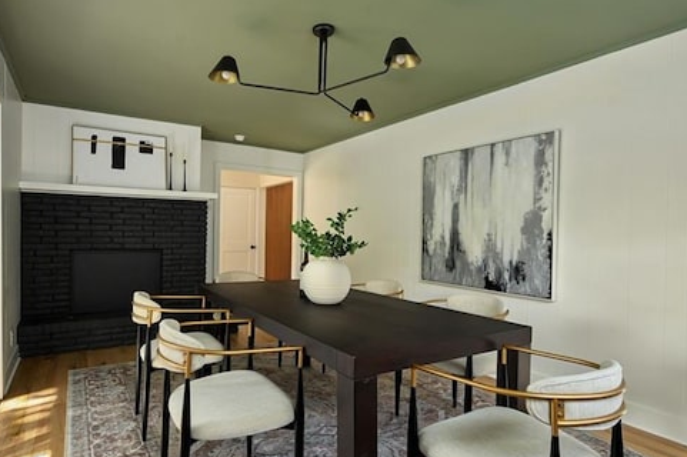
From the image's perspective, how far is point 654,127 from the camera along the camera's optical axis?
8.77 ft

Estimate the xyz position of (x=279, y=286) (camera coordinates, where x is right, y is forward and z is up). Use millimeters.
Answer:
(-472, 2973, -416)

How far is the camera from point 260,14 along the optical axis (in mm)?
2253

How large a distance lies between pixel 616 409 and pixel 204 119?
164 inches

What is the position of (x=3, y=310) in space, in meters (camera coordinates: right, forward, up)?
(-2.31, 2.62, -0.56)

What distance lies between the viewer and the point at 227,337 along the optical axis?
2.37 meters

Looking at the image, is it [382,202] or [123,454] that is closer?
[123,454]

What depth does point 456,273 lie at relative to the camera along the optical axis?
12.4 ft

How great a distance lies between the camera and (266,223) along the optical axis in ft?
24.3

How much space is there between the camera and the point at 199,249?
4751 mm

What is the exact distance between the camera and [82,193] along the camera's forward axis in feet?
12.9

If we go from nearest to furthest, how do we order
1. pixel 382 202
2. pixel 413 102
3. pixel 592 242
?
1. pixel 592 242
2. pixel 413 102
3. pixel 382 202

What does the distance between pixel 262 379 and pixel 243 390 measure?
154mm

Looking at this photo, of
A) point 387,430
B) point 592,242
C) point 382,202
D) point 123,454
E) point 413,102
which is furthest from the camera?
point 382,202

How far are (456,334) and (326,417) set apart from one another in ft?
4.34

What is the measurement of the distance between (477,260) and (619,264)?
1.00m

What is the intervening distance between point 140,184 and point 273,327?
10.7 feet

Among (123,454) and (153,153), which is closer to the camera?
(123,454)

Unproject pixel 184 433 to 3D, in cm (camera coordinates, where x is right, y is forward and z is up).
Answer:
(-58, 147, -74)

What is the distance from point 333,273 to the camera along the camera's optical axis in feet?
7.32

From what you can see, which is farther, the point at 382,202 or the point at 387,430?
the point at 382,202

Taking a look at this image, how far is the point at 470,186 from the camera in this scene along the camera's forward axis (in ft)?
12.1

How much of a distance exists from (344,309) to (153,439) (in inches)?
49.9
